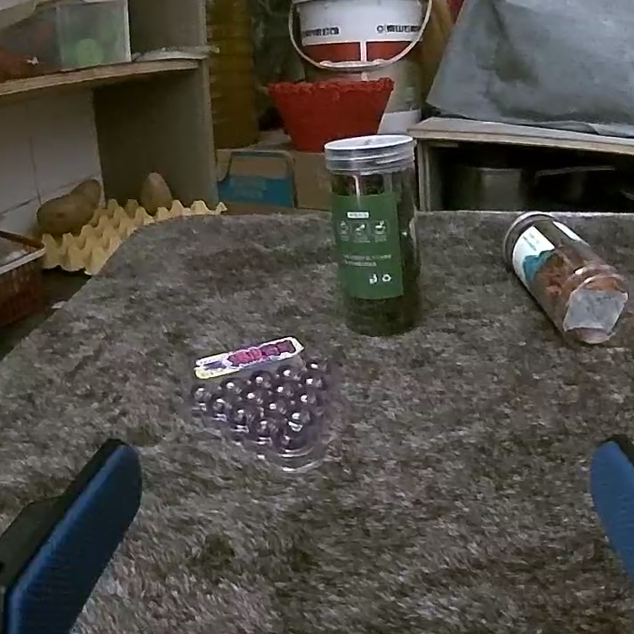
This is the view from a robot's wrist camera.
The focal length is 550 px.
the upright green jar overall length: 13.3 cm
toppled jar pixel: [567, 276]
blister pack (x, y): [266, 405]
